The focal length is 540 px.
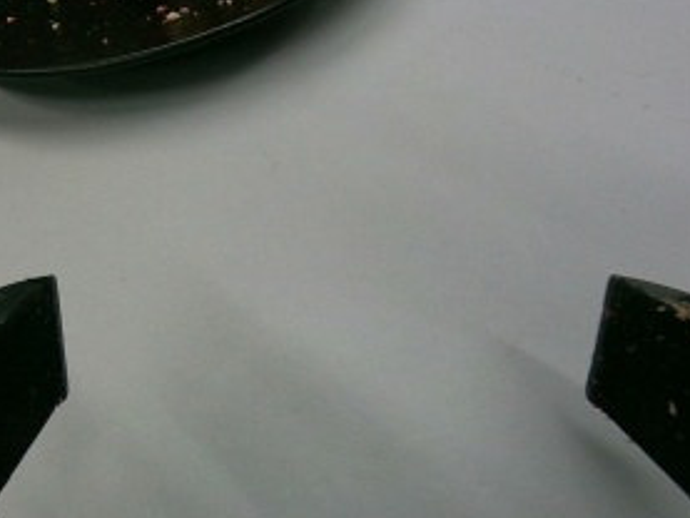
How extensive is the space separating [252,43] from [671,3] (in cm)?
13.2

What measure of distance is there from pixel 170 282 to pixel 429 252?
6.4 cm

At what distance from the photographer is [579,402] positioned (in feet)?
0.36

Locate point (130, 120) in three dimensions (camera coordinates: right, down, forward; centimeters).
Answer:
(-6.9, -4.5, 16.7)

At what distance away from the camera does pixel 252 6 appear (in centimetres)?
16.0

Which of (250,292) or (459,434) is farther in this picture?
(250,292)

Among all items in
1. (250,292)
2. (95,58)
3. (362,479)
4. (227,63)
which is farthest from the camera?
(227,63)

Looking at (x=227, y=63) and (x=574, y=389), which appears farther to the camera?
(x=227, y=63)

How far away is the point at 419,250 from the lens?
13.3 cm

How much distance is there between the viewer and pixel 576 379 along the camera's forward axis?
11.4 centimetres

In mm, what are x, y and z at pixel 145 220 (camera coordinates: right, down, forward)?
(-55, -11, 143)

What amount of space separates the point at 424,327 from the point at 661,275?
0.05m

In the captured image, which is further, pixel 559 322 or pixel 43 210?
pixel 43 210

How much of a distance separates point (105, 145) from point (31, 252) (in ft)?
0.14

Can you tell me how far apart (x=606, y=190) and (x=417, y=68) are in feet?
0.22

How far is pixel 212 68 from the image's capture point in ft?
0.59

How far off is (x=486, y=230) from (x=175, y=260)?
0.254 ft

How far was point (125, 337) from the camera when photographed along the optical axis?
124 mm

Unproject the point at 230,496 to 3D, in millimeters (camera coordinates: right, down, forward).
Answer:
(-22, 46, 103)

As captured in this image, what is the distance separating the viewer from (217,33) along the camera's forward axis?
15.2cm

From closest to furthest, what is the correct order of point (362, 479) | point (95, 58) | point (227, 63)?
point (362, 479)
point (95, 58)
point (227, 63)

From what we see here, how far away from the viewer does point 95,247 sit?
139 mm

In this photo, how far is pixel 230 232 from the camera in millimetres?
139
